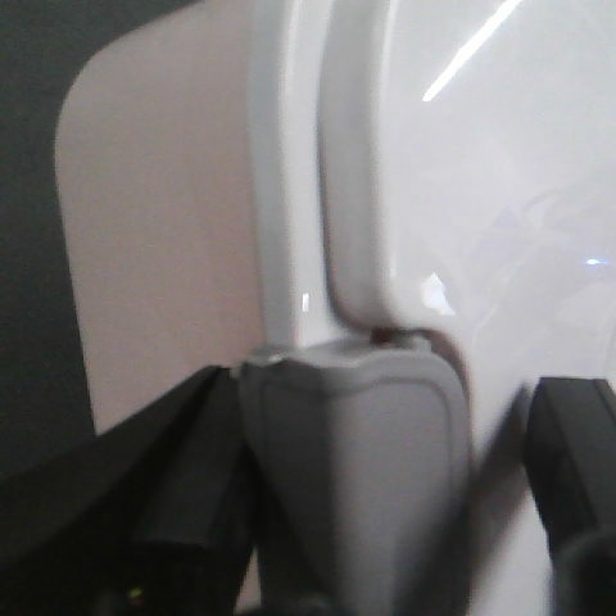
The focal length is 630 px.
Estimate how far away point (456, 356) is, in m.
0.101
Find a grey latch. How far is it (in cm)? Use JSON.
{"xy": [353, 475], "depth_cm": 8.3}
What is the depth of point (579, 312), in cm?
13.7
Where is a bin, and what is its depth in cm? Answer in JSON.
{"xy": [513, 193], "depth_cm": 11.0}
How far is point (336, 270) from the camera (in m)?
0.088
